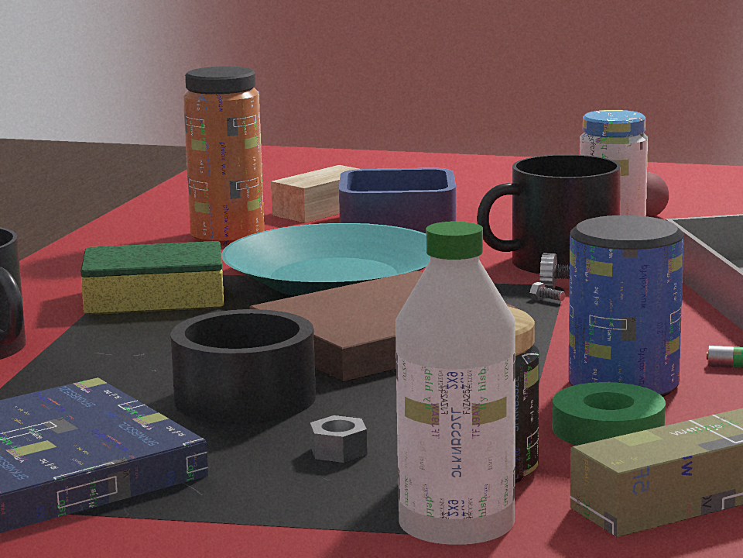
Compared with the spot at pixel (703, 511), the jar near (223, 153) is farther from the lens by 1.8 feet.
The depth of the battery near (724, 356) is 3.9 feet.
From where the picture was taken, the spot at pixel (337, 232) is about 4.9 feet away.
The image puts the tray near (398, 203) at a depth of 5.0 feet.
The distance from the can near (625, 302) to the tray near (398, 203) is 1.5 feet.
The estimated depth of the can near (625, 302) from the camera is 3.6 feet.
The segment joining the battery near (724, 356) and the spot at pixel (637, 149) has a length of 1.2 feet.
